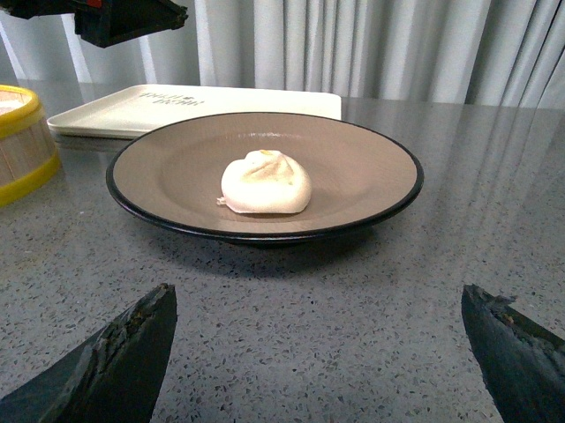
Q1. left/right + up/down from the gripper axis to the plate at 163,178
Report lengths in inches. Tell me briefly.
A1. It's 3.7 in to the left and 1.3 in down.

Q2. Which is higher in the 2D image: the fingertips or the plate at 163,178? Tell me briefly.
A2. In the 2D image, the plate at 163,178 appears higher than the fingertips.

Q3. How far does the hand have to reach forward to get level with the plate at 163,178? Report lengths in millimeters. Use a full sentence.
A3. The along-axis distance from the fingertips to the plate at 163,178 works out to 156 mm.

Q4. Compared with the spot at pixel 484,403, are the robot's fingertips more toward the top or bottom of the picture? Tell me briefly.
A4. The robot's fingertips are closer to the top edge than the spot at pixel 484,403.

